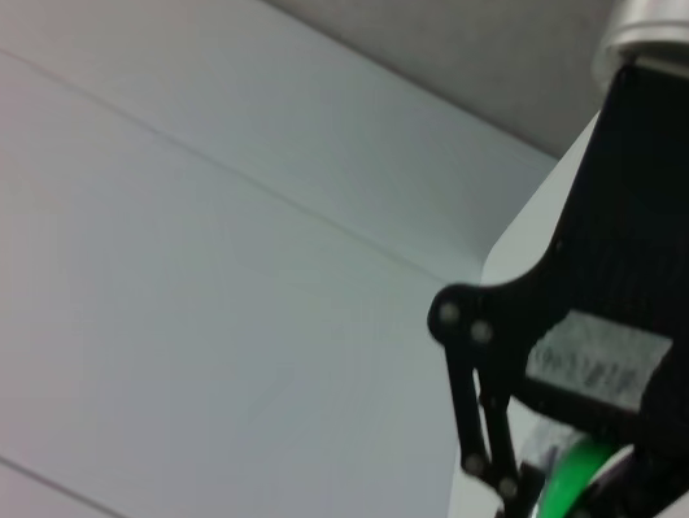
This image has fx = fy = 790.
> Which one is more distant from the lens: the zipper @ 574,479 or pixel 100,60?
pixel 100,60
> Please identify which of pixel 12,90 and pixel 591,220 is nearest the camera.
pixel 591,220
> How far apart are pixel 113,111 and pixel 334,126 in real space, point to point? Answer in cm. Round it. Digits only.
24
